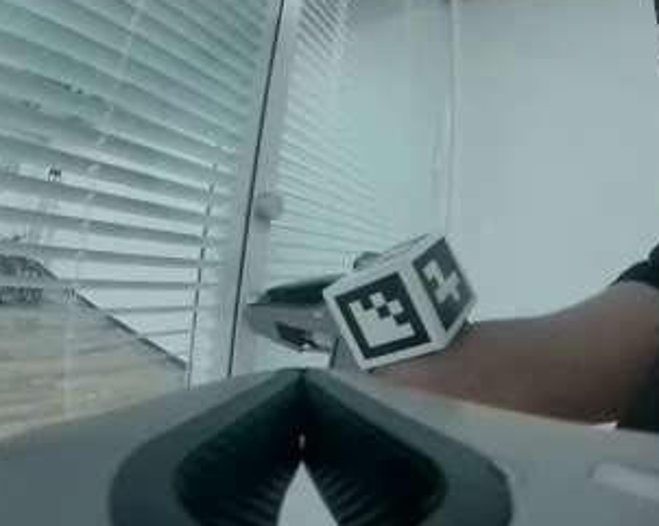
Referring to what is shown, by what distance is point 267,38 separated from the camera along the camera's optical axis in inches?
12.70

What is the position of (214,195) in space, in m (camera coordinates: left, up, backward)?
(0.114, 0.066, -0.310)

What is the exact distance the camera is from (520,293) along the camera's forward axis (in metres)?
1.010

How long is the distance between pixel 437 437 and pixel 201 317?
287mm

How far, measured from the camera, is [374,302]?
0.697 feet

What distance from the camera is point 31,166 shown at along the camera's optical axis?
0.172 meters

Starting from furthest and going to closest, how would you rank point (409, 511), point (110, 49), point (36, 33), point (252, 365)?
point (252, 365) > point (110, 49) > point (36, 33) > point (409, 511)

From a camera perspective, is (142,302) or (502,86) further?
(502,86)

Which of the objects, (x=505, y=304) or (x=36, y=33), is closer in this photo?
(x=36, y=33)

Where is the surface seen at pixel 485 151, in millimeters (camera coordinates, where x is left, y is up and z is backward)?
(-563, 384, -1076)

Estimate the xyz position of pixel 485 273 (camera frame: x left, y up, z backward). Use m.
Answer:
(-0.518, -0.045, -1.056)

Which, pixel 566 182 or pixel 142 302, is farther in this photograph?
pixel 566 182

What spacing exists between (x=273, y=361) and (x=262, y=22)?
0.408 metres

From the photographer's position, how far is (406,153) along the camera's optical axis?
72.6 centimetres

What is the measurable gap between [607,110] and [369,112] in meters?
1.010

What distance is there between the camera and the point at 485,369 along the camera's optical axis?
22.1 cm

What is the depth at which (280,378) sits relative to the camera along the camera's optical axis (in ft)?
0.338

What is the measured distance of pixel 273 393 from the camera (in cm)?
9.5

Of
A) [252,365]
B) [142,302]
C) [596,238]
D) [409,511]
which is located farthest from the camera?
[596,238]

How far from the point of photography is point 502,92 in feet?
3.470

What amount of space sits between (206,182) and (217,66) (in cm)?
12.0

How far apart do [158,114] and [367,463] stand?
0.950ft

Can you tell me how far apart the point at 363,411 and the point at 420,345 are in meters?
0.132
